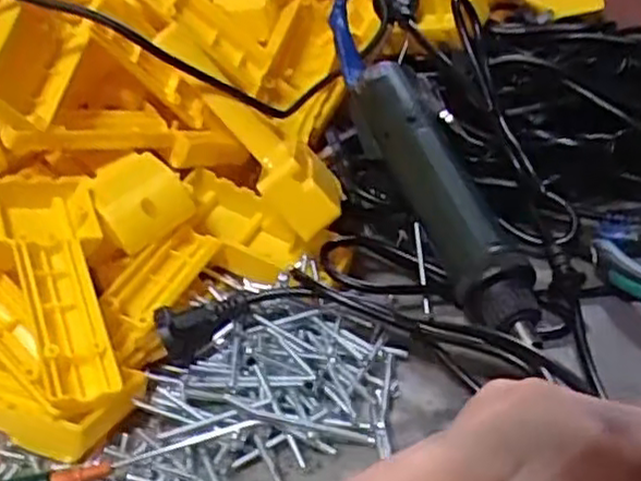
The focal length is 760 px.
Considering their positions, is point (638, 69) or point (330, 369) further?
point (638, 69)

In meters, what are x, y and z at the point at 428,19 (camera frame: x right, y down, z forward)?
(0.084, -0.170, 0.596)

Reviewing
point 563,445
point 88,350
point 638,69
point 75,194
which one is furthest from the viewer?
point 638,69

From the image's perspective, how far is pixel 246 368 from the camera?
0.39 m

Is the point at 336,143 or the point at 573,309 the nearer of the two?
the point at 573,309

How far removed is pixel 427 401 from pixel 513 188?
16.6 centimetres

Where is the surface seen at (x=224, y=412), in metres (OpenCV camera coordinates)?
(-0.046, 0.081, 0.358)

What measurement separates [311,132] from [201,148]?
8.7cm

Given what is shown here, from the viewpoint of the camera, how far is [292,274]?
0.40m

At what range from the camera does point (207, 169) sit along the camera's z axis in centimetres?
49.6

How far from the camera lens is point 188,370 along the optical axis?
0.39m

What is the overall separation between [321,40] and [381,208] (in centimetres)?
18.4

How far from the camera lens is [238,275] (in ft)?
1.52

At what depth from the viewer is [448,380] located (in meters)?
0.39

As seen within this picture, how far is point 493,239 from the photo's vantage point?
404mm

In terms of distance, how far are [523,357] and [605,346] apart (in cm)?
7.7

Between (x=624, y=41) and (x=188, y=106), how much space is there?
0.31m

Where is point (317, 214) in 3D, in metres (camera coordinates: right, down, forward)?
(-0.002, -0.014, 0.426)

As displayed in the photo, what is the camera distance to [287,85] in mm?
558

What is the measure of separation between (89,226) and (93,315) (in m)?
0.07

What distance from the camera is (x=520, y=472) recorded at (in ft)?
0.52

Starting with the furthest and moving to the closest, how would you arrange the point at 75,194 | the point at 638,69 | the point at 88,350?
the point at 638,69, the point at 75,194, the point at 88,350
